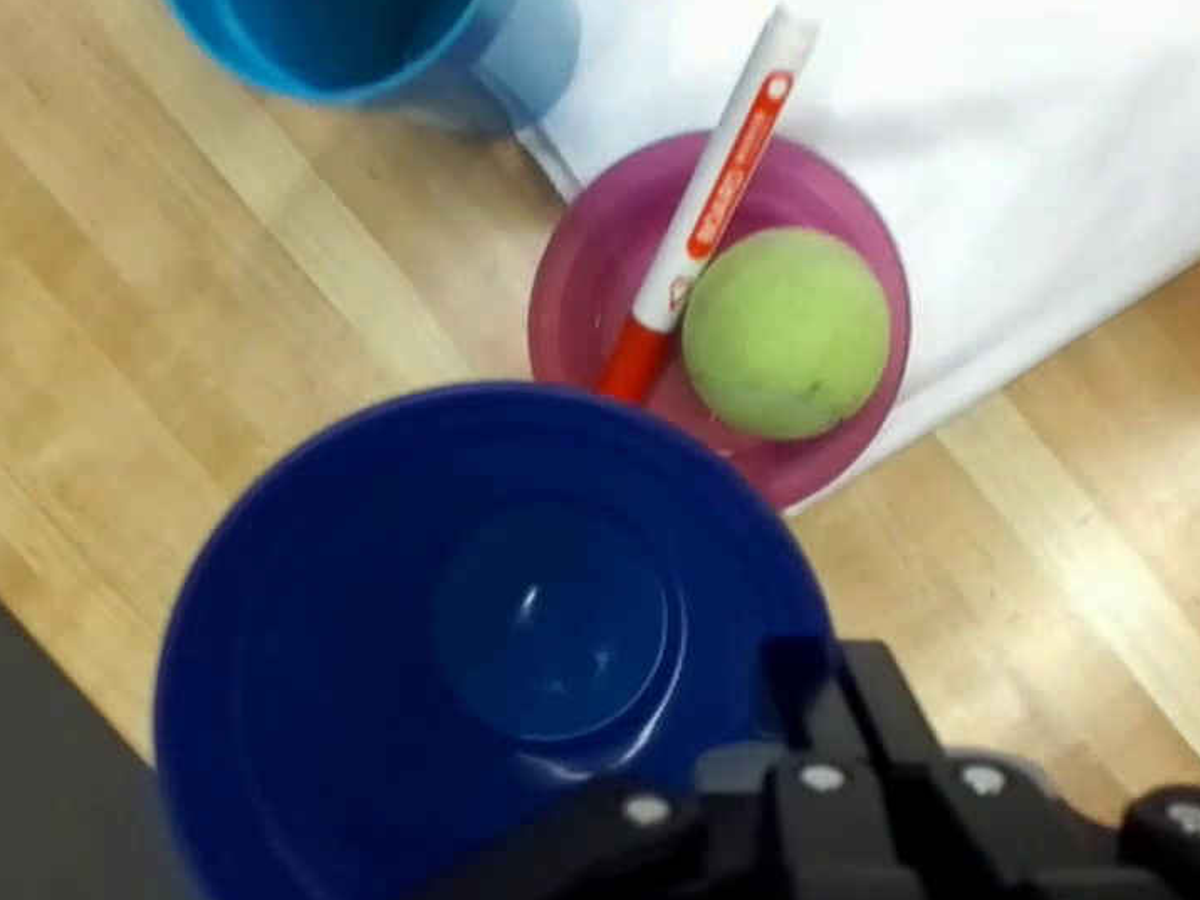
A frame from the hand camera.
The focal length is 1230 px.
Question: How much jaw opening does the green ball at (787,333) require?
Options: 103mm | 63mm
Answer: 63mm

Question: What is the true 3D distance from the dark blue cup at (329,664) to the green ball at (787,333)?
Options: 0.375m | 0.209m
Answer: 0.209m

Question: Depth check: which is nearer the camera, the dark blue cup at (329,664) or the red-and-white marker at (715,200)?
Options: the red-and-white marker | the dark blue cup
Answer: the dark blue cup

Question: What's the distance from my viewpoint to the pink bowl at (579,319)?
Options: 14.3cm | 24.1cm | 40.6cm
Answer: 40.6cm

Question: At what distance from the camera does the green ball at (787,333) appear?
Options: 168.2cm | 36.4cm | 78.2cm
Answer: 36.4cm

